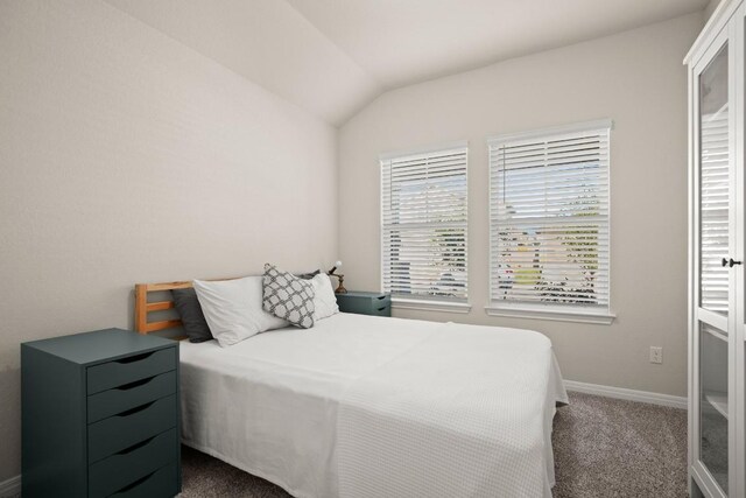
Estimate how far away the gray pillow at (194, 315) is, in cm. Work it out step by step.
Edge pixels: (179, 288), (200, 342)
Actual span: about 36.9 cm
Apparent span = sqrt((200 - 179)^2 + (342 - 288)^2) = 58 px
Focal length: about 370 px
Depth = focal length * actual span / apparent span = 370 * 36.9 / 58 = 235.4 cm
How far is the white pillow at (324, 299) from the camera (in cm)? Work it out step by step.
Edge pixels: (316, 274), (328, 317)
Actual span: about 36.7 cm
Apparent span = sqrt((328 - 316)^2 + (317 - 274)^2) = 45 px
Depth = focal length * actual span / apparent span = 370 * 36.7 / 45 = 301.8 cm
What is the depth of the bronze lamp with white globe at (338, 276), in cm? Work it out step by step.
Edge pixels: (336, 261), (343, 293)
Actual span: about 34.2 cm
Apparent span = sqrt((343 - 336)^2 + (293 - 261)^2) = 33 px
Depth = focal length * actual span / apparent span = 370 * 34.2 / 33 = 383.5 cm
